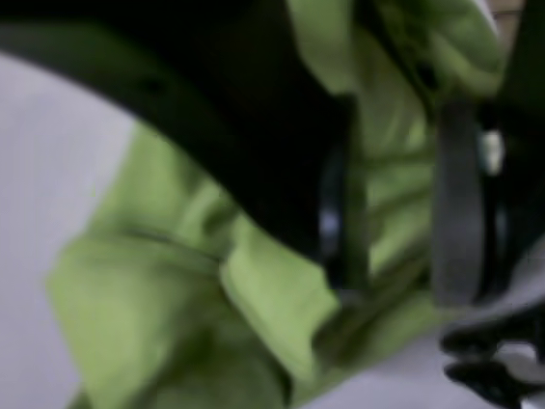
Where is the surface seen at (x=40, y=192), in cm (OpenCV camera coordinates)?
(-9.6, -0.4, 25.7)

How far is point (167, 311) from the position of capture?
0.19 metres

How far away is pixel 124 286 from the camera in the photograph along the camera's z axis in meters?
0.20

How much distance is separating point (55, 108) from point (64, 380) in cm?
13.8

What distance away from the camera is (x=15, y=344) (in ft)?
0.92

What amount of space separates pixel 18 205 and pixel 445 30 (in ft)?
0.70

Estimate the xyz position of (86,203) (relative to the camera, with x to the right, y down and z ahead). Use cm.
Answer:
(-8.1, 0.0, 26.3)

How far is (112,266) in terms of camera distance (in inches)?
8.55

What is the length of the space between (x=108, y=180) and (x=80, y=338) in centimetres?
8.0

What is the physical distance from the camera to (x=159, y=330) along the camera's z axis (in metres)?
0.18

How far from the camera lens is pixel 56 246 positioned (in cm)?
26.7

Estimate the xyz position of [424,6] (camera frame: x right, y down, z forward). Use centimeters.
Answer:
(7.5, -10.1, 25.9)

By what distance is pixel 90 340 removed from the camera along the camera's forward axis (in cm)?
20.0

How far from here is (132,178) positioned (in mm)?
254

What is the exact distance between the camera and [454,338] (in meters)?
0.36

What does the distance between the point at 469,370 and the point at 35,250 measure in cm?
28.6

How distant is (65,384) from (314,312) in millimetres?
175
